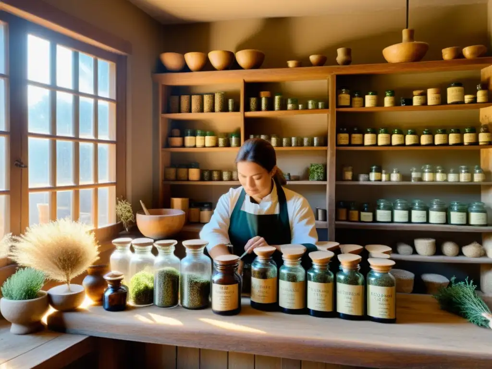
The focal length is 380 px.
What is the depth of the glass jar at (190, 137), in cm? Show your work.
Endpoints: (189, 129), (189, 147)
Physical size ≈ 14.6 cm
Apparent size = 147 - 129 = 18 px
Depth = focal length × physical size / apparent size = 380 × 14.6 / 18 = 308.2 cm
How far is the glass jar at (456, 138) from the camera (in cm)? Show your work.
Endpoints: (455, 128), (455, 145)
Physical size ≈ 12.1 cm
Apparent size = 145 - 128 = 17 px
Depth = focal length × physical size / apparent size = 380 × 12.1 / 17 = 270.5 cm
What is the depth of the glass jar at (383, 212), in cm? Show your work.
Endpoints: (384, 199), (384, 222)
Physical size ≈ 17.2 cm
Apparent size = 222 - 199 = 23 px
Depth = focal length × physical size / apparent size = 380 × 17.2 / 23 = 284.2 cm
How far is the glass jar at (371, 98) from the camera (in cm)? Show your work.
Endpoints: (371, 91), (371, 107)
Physical size ≈ 11.9 cm
Apparent size = 107 - 91 = 16 px
Depth = focal length × physical size / apparent size = 380 × 11.9 / 16 = 282.6 cm
